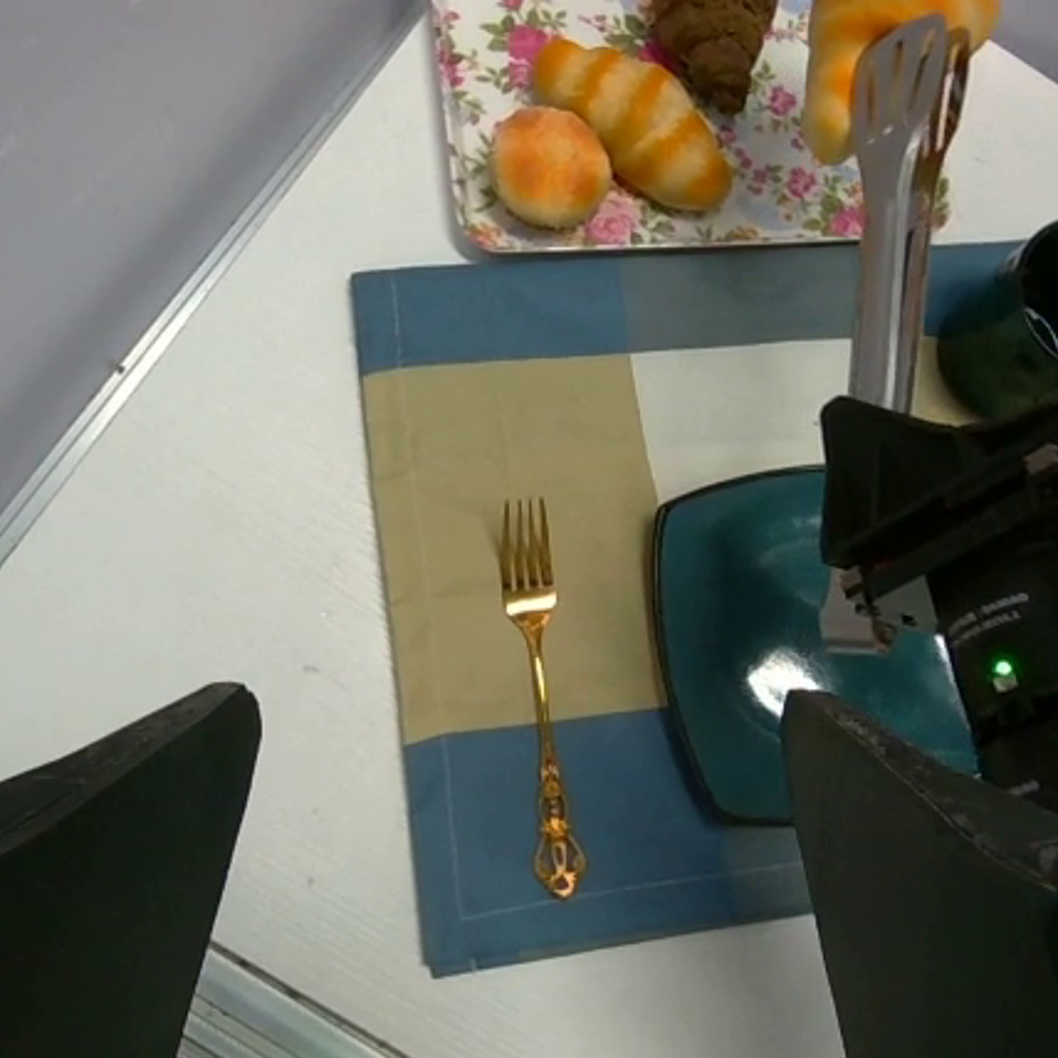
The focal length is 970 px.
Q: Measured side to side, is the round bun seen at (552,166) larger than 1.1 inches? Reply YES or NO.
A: YES
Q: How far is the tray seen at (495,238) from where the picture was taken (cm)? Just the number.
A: 54.1
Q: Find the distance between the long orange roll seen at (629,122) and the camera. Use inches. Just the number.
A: 20.9
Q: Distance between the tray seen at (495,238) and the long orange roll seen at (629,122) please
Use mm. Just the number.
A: 96
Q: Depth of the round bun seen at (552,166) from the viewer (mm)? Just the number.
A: 516
